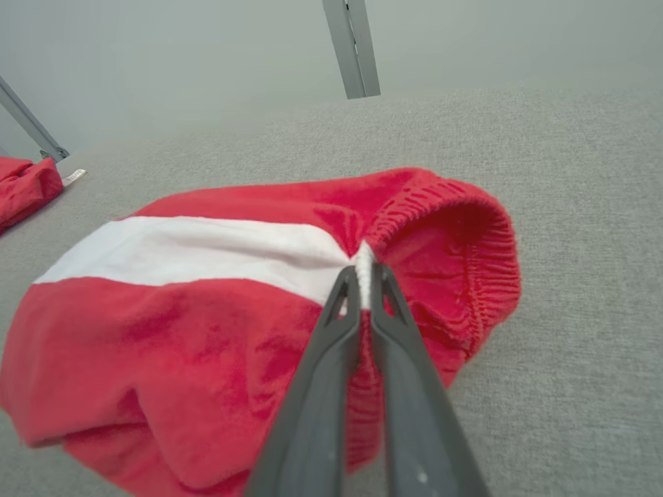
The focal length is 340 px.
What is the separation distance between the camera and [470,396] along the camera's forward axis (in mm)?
134

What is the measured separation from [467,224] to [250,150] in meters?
0.268

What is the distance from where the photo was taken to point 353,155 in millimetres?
274

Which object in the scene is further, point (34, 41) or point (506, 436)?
point (34, 41)

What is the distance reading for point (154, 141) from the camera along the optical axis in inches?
17.34

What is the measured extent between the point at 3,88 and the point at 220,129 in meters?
1.009

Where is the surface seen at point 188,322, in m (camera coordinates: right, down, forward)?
(-0.050, 0.026, 0.123)

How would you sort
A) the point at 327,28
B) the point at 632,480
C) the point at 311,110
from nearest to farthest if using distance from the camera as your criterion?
1. the point at 632,480
2. the point at 311,110
3. the point at 327,28

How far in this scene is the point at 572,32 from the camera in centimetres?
49.6

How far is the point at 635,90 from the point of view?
24.7cm

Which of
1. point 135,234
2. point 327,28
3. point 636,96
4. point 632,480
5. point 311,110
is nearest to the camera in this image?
point 632,480

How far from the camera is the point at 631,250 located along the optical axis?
153 millimetres

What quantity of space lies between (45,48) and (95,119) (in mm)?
185

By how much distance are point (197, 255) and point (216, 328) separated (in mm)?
32

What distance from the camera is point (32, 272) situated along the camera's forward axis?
0.975ft

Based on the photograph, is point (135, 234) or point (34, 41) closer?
point (135, 234)

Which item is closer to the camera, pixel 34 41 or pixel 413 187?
pixel 413 187

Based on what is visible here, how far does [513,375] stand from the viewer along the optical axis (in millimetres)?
134

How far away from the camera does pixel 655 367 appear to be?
12.0 cm

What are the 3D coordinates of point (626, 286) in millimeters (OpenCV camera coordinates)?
(133, 17, 143)

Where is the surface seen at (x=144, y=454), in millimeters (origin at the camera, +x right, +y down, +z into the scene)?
(-69, 77, 128)

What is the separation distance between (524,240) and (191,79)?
0.820m
